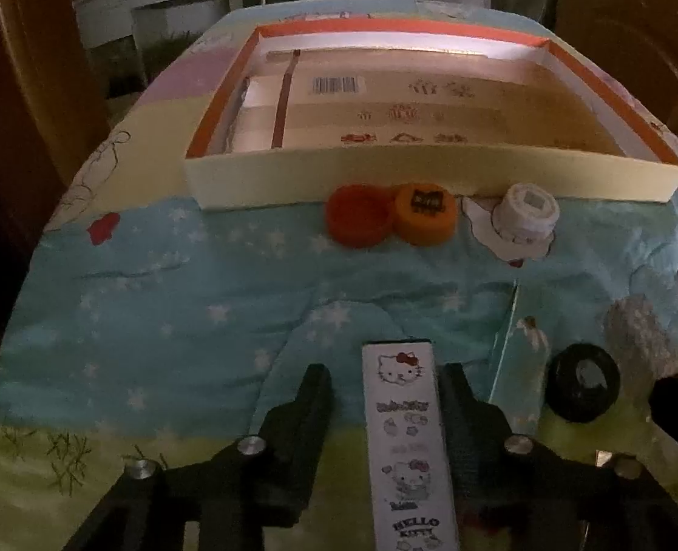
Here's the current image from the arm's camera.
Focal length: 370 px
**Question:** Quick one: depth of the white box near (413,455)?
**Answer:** 0.101 metres

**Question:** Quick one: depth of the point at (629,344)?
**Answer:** 0.112 metres

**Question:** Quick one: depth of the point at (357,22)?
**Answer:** 0.291 metres

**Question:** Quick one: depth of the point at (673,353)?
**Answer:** 0.100 metres

